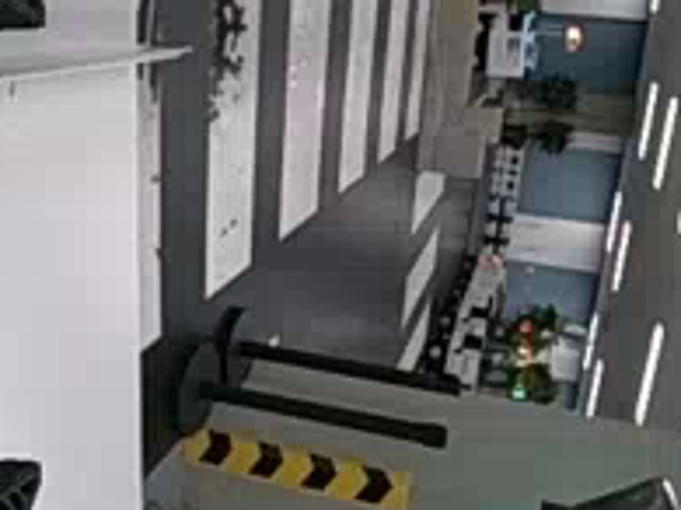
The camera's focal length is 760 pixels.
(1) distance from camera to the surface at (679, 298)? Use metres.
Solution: 7.927 m
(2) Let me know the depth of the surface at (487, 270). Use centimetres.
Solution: 1323.1 cm
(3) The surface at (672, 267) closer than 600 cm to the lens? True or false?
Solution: False
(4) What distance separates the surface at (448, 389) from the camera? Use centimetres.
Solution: 282.1 cm
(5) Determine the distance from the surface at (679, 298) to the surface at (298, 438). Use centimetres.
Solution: 637.1 cm
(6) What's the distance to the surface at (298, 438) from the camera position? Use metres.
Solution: 2.724 m
